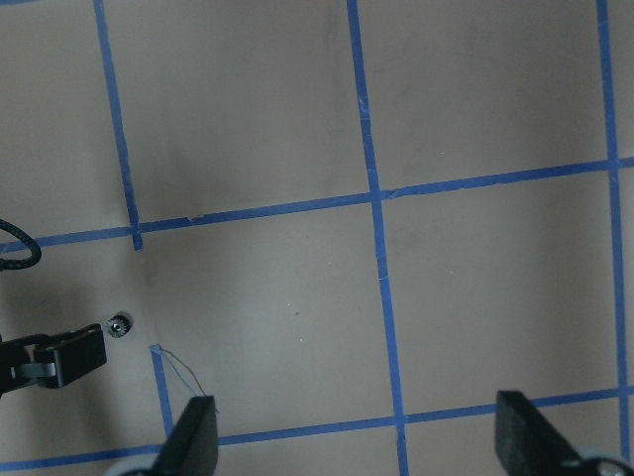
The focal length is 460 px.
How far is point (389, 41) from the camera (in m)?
0.444
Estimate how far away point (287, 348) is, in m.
0.483
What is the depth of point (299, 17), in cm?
44.2
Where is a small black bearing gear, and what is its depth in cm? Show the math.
Position in the image: (120, 324)
Opposite edges: (108, 332), (129, 318)
Apparent span = √((129 − 108)² + (332 − 318)²) = 25 px
Real span ≈ 2.5 cm
Distance from the camera = focal length × real span ÷ apparent span = 460 × 2.5 ÷ 25 = 46.0 cm
